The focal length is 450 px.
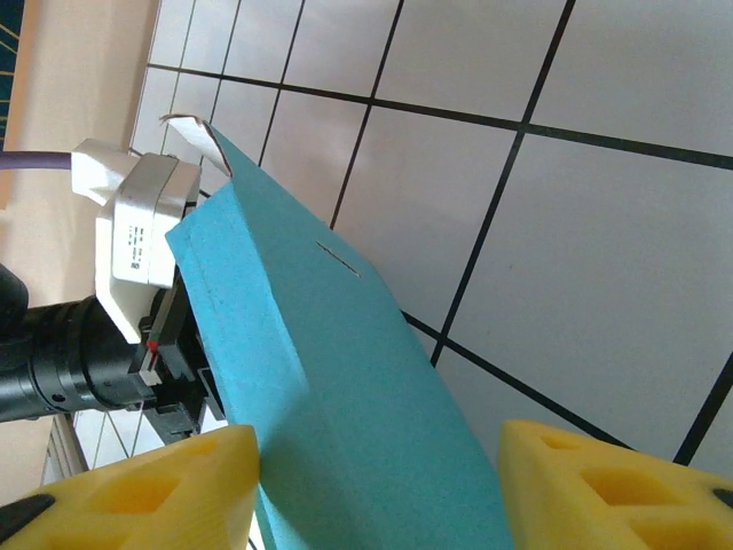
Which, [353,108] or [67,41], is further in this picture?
[67,41]

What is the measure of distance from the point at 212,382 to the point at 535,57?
20.1 cm

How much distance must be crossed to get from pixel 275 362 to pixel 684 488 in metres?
0.069

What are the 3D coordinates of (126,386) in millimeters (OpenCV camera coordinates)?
(-115, 51, 216)

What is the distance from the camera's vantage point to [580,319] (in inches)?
6.70

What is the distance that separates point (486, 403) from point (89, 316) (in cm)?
19.4

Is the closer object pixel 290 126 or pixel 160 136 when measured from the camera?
pixel 290 126

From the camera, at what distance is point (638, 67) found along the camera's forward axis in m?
0.162

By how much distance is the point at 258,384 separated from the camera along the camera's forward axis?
0.090m

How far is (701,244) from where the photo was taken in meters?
0.145

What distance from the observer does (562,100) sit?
18.0 cm

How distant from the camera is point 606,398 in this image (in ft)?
0.530

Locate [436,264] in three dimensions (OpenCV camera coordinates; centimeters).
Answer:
(3.4, -0.8, 21.8)

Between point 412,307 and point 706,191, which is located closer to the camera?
point 706,191

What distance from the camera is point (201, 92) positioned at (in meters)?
0.419

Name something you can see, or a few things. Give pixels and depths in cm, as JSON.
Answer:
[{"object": "box", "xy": [332, 378], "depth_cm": 9.3}]

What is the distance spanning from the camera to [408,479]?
0.094 m

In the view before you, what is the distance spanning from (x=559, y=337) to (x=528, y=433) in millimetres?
105
